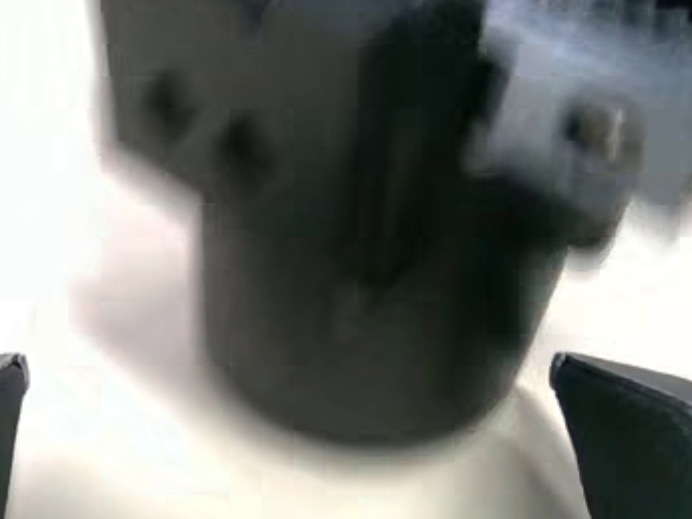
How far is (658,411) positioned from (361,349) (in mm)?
31

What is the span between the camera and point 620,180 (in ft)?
0.218

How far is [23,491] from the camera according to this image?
9.7 cm

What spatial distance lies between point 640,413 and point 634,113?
0.035 metres

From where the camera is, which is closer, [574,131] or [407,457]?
[574,131]

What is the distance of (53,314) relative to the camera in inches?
4.70

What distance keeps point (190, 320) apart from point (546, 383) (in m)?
0.054

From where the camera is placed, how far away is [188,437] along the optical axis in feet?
0.347

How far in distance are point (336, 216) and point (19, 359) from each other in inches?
1.78

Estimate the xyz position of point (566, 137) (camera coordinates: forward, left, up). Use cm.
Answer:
(6.6, -1.7, 0.9)

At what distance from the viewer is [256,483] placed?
0.335 ft

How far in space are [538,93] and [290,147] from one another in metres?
0.020

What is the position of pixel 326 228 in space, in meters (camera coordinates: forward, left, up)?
(0.074, 0.002, 0.003)

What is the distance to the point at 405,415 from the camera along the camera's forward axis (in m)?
0.103

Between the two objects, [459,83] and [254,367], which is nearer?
[459,83]

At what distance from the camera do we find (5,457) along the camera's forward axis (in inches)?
3.46

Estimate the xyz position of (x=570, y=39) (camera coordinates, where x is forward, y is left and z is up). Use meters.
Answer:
(0.065, -0.017, 0.017)

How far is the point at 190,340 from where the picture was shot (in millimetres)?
119

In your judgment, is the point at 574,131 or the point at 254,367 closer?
the point at 574,131

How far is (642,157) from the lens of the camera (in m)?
0.065

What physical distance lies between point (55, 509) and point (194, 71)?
59mm
